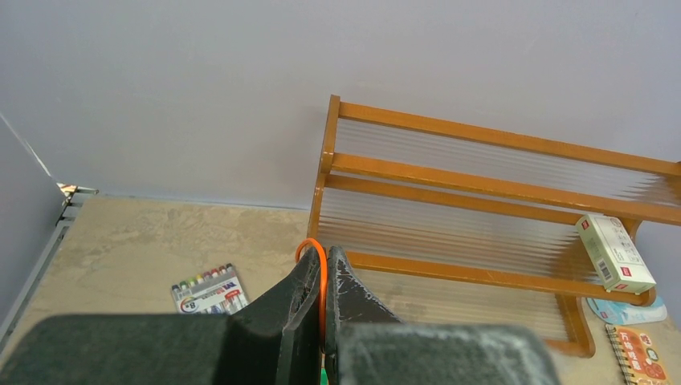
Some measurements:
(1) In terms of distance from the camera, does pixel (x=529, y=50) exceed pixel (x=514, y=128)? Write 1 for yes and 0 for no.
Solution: 0
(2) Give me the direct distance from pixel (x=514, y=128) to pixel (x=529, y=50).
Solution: 12.8 centimetres
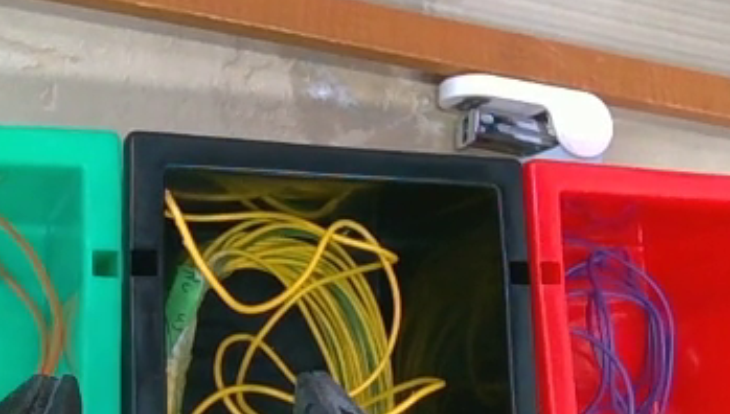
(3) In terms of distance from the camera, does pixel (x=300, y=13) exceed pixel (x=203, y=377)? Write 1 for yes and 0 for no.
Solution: 1
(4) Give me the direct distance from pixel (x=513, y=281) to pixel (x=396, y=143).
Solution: 10.3 centimetres
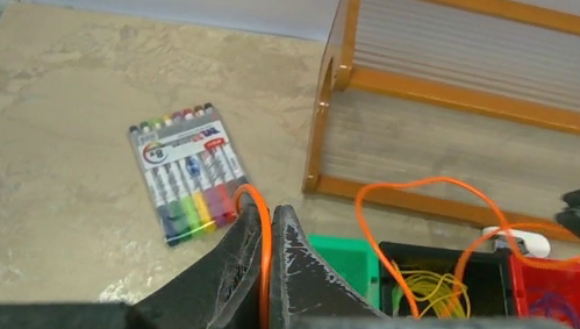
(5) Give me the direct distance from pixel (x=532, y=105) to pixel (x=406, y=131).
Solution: 17.3 centimetres
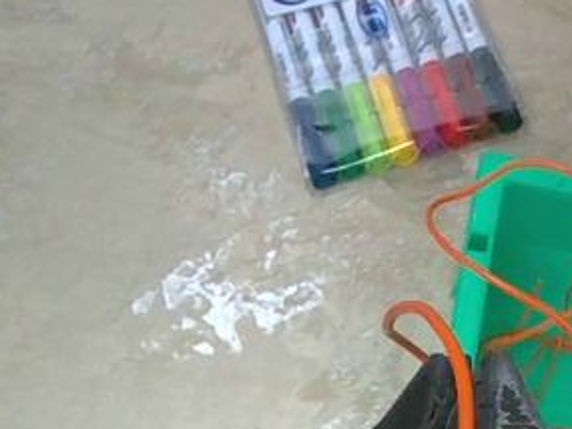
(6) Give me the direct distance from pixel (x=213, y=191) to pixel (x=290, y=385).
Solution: 9.3 centimetres
